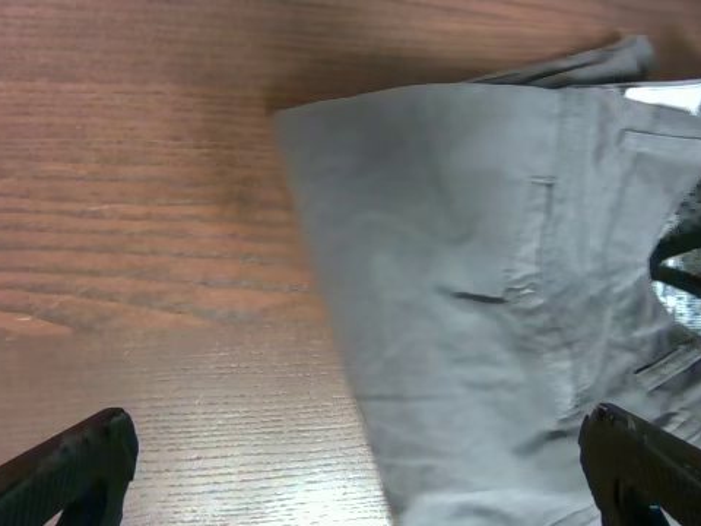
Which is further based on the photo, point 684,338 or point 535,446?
point 684,338

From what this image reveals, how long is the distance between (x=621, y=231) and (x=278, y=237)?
23.6 cm

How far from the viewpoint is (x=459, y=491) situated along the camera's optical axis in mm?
293

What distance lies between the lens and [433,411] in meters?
0.293

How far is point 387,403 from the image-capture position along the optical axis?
0.953 ft

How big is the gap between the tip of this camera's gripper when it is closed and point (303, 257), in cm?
19.7

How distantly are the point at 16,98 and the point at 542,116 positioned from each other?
1.052ft

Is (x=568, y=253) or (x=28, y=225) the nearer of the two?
(x=28, y=225)

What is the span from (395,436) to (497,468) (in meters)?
0.071

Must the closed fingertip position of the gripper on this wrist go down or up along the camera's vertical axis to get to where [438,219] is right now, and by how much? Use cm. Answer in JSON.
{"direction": "up", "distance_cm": 6.2}

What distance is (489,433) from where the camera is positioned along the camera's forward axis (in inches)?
11.73

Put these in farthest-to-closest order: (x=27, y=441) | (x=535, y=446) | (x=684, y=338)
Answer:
(x=684, y=338) → (x=535, y=446) → (x=27, y=441)

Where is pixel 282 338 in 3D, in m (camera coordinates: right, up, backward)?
(-0.040, -0.044, -0.281)

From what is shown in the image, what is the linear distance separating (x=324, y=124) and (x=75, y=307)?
17.8 centimetres

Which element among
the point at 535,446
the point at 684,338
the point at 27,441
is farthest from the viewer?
the point at 684,338

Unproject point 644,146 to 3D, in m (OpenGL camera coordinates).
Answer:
(0.210, 0.083, -0.331)

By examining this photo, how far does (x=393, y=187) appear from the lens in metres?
0.302

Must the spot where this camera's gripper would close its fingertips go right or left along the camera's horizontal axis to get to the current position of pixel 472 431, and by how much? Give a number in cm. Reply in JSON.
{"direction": "right", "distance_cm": 7.6}

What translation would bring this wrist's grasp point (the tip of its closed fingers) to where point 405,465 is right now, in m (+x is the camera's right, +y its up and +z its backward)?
(0.033, -0.090, -0.194)

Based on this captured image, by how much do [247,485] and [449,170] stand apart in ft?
0.747

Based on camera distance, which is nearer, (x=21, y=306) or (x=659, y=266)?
(x=21, y=306)

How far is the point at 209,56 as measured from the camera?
11.22 inches

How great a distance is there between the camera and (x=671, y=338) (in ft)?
1.064

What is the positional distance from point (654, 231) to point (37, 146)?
1.308 feet

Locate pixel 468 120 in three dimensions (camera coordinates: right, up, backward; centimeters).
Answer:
(7.7, 9.3, -30.9)

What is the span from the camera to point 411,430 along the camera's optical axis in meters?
0.291

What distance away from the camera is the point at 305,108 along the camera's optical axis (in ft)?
0.956
